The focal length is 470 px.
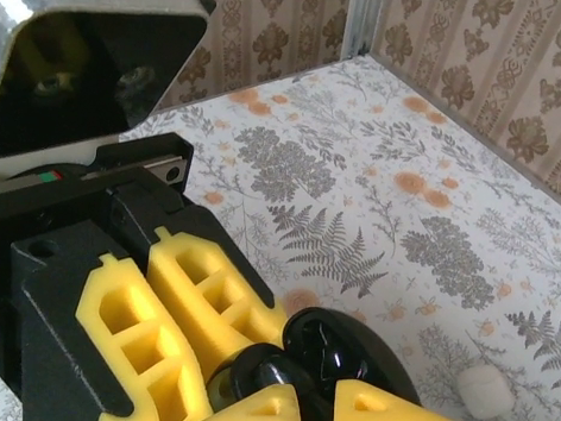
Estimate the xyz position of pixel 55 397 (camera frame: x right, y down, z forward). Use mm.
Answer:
(-52, 43, 108)

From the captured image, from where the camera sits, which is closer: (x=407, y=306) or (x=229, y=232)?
(x=407, y=306)

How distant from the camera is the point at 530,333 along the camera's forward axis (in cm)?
45.9

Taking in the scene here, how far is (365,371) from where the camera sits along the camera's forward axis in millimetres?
106

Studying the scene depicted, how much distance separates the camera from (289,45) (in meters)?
0.80

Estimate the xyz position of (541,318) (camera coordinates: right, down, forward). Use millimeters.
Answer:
(278, 114, 472)

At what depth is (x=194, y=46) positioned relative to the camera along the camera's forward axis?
10.5 centimetres

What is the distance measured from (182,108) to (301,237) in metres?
0.28

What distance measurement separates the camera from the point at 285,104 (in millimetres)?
696

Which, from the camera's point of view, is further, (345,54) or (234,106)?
(345,54)

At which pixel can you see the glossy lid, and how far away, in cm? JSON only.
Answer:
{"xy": [341, 356], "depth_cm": 10.9}

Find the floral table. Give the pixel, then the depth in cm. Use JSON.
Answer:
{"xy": [460, 244], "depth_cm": 53.3}

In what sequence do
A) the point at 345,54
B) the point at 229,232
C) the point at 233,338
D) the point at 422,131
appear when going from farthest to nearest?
the point at 345,54 > the point at 422,131 > the point at 229,232 > the point at 233,338

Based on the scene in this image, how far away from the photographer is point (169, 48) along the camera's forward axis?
0.326 ft

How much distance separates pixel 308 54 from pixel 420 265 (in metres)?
0.48

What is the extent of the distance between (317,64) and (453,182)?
15.17 inches

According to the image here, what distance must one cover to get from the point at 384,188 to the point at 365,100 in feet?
0.63

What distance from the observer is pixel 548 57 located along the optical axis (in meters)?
0.58

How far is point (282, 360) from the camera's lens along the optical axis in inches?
4.15
